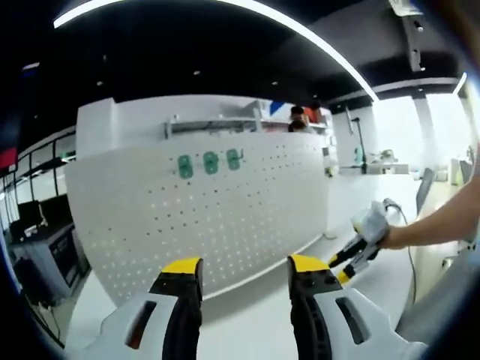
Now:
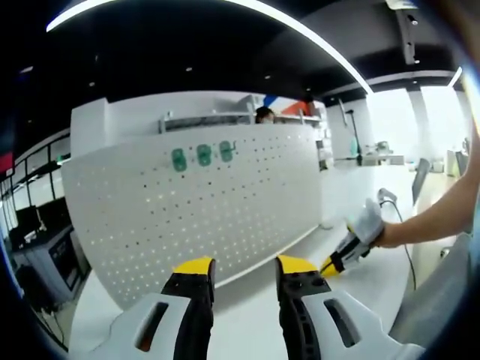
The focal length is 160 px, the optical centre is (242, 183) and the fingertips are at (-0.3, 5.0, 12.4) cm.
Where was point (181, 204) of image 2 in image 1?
[185, 211]
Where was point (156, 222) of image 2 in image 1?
[159, 228]
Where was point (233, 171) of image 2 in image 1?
[240, 179]
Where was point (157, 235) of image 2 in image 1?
[161, 242]
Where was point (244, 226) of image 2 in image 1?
[248, 235]
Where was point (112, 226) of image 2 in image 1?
[115, 230]
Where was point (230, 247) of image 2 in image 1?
[233, 256]
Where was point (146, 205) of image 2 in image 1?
[150, 210]
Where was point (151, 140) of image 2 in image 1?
[158, 146]
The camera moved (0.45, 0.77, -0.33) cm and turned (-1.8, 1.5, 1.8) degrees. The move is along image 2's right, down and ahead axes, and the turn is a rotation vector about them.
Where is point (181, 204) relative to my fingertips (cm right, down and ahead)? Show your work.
Match in image 1: (185, 211)
Lens distortion: small
With the camera's turn undone = (185, 211) rotated by (1.8, -1.5, -1.8) degrees = (181, 208)
Parallax in y = 208 - 204 = 4 px, too small to triangulate
Depth: about 29.5 cm
Right of the camera: about -12.0 cm
Down from the camera: about 4.1 cm
Offset = (right, down, depth) - fingertips = (-12.0, 4.1, 29.5) - (-0.3, 5.0, 12.4) = (-11.7, -0.9, 17.1) cm
Is that point where the fingertips would close? no
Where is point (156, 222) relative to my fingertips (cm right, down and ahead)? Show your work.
Match in image 1: (159, 228)
Lens distortion: too large to triangulate
Depth: about 27.0 cm
Right of the camera: about -16.6 cm
Down from the camera: about 7.6 cm
Offset = (right, down, depth) - fingertips = (-16.6, 7.6, 27.0) - (-0.3, 5.0, 12.4) = (-16.3, 2.6, 14.6) cm
Is that point where the fingertips would close? no
